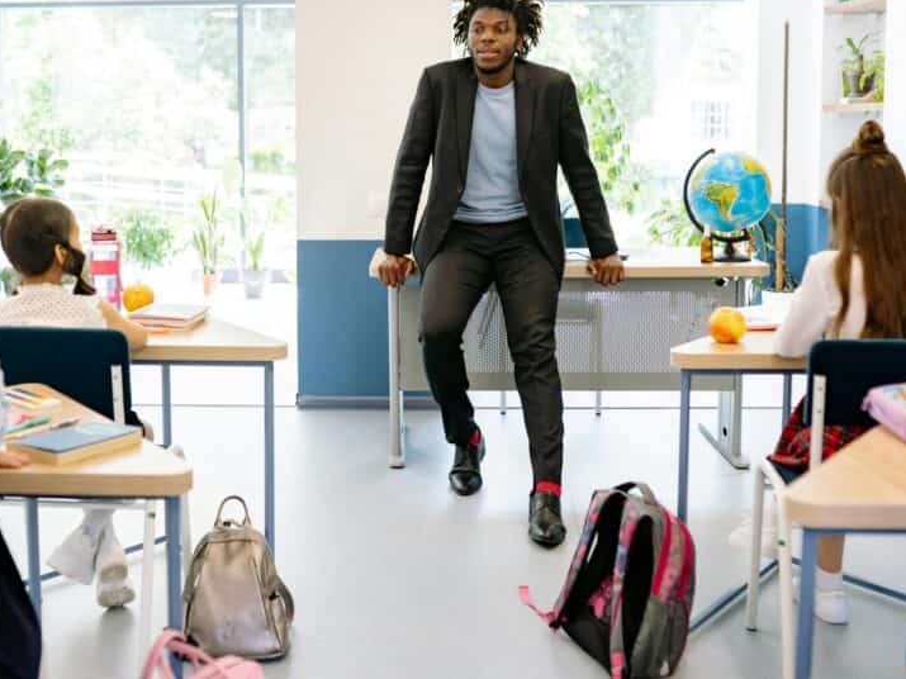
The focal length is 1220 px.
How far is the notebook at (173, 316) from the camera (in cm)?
333.6
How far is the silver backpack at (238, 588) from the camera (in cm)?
283.6
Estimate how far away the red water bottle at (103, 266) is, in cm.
384.2
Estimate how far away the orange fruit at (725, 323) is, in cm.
305.3
